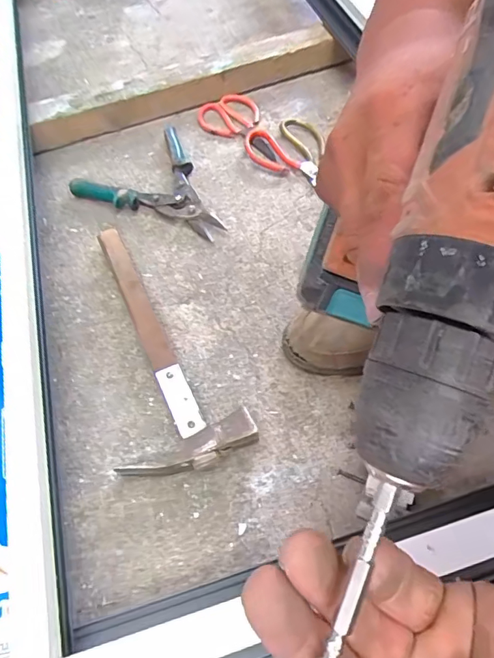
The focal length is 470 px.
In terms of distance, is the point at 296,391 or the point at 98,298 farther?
the point at 98,298

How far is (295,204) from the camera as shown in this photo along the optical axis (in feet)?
2.094

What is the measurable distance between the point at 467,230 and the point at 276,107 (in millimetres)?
684

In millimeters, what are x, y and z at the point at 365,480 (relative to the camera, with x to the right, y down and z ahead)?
(110, 141, 433)

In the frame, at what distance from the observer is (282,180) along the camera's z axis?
659 mm

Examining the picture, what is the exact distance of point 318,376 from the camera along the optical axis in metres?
0.508

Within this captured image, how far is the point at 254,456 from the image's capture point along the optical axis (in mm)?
463

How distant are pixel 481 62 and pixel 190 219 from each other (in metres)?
0.504

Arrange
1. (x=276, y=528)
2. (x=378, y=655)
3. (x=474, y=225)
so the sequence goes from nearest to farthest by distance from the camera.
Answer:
(x=474, y=225) → (x=378, y=655) → (x=276, y=528)

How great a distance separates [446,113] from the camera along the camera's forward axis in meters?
0.139

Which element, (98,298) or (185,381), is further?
(98,298)

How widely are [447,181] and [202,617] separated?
0.311m

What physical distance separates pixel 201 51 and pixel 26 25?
30.6cm

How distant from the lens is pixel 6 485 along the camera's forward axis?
350mm

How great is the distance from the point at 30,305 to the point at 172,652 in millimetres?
313

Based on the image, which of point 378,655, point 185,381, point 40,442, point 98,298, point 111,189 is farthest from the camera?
point 111,189

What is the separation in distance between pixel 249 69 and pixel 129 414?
0.549m

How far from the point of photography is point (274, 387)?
502 mm

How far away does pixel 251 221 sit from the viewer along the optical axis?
24.58 inches

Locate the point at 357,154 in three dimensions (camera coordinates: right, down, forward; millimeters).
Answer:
(46, -72, 192)

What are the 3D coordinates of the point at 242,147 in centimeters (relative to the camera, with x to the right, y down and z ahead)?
(-0.7, -26.7, 68.7)

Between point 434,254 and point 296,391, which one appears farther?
point 296,391

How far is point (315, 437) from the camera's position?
1.550ft
